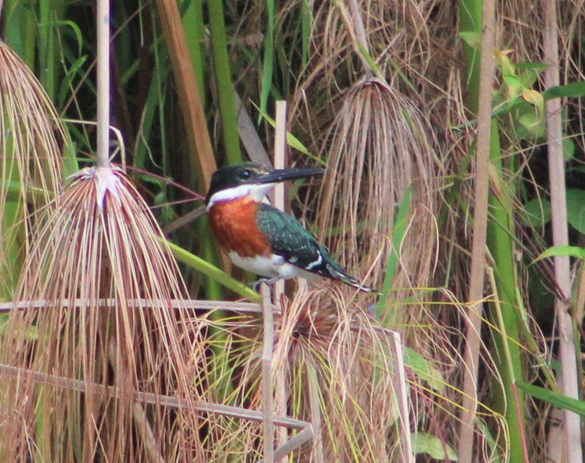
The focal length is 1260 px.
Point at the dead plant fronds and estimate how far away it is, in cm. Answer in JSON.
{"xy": [379, 184], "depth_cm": 119.8}
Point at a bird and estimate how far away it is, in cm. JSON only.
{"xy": [266, 226], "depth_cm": 140.0}
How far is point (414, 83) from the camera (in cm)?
135.3
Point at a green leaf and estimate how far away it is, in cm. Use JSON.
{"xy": [212, 272], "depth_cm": 110.7}
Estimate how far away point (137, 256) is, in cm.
95.9
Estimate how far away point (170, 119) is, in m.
1.345
